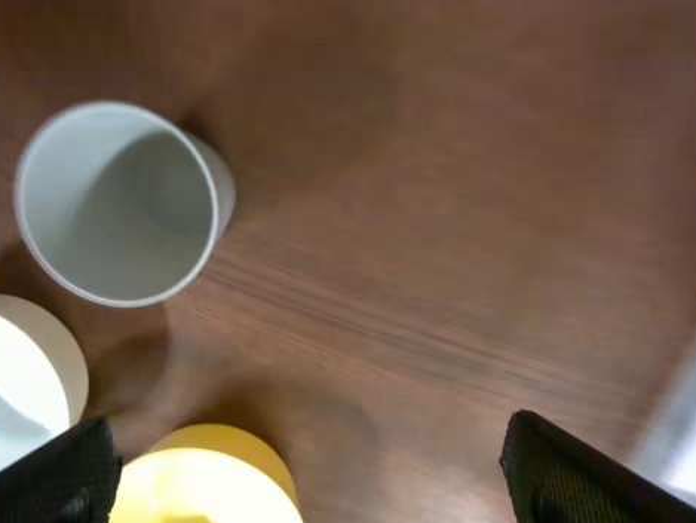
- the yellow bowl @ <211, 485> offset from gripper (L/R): Left: 66 millimeters
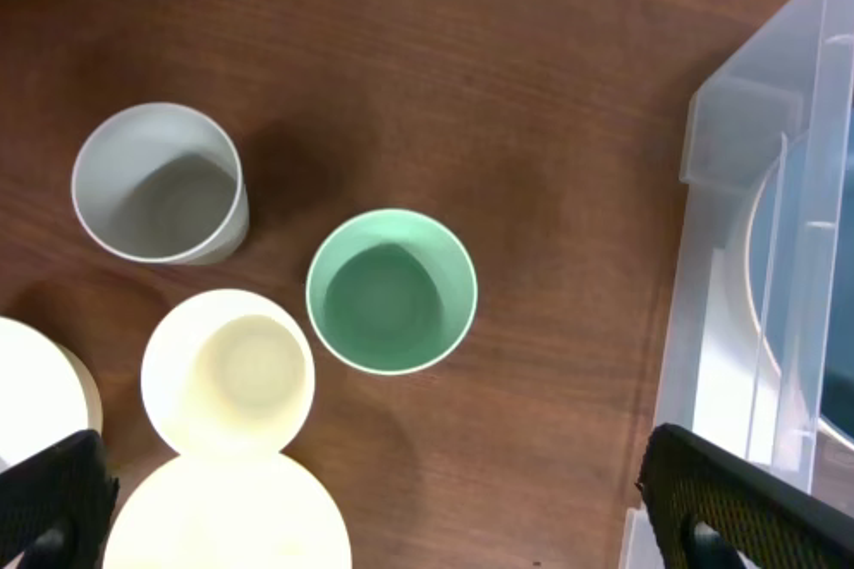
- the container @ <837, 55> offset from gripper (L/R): Right: 184 millimeters
